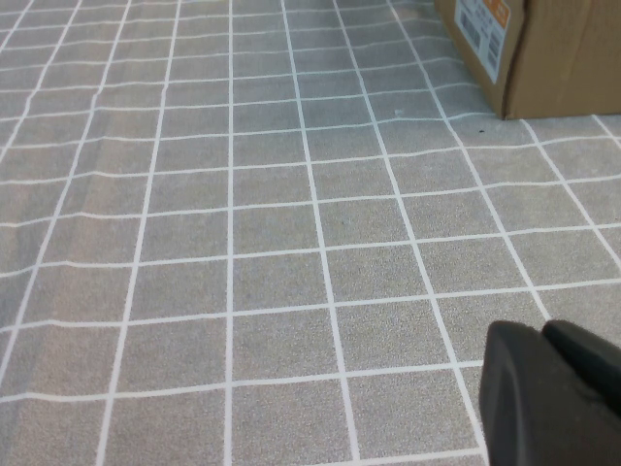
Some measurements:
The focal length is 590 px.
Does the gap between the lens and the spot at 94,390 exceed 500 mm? no
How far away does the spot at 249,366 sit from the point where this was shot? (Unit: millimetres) I'd estimate 256 mm.
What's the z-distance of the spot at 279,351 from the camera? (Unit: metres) I'd estimate 0.261 m.
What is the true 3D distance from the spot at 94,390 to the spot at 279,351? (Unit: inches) It comes to 3.1 in.
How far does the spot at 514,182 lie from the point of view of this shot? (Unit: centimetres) Looks like 34.5 cm.
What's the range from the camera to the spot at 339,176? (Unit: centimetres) The depth is 35.5 cm.
